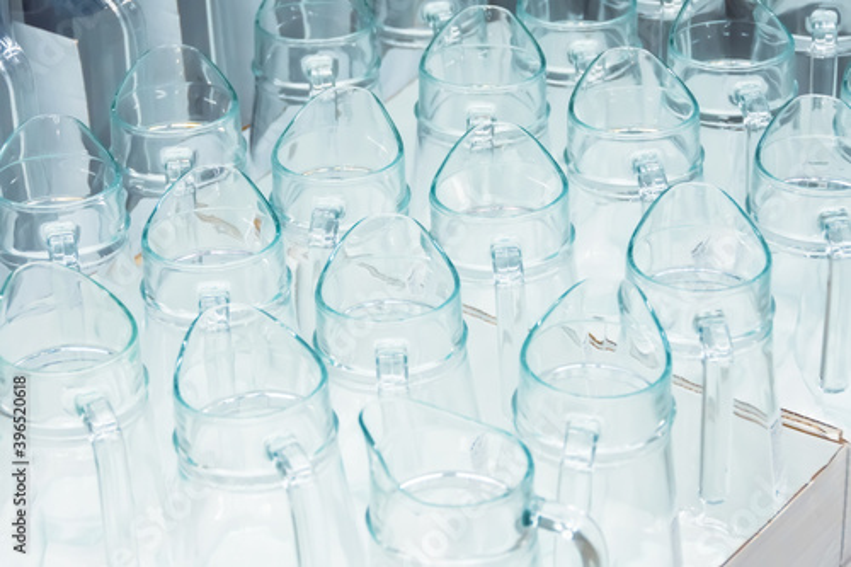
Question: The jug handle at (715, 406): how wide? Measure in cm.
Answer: 1.9 centimeters

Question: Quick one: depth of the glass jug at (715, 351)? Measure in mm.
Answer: 1878 millimeters

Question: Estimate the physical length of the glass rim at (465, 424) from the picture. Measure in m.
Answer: 0.108 meters

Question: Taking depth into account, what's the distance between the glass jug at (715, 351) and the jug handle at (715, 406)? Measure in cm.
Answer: 4.0 centimeters

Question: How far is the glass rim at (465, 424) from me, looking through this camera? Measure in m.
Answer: 1.734 meters

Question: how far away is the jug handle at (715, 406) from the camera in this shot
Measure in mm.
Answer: 1894 millimeters

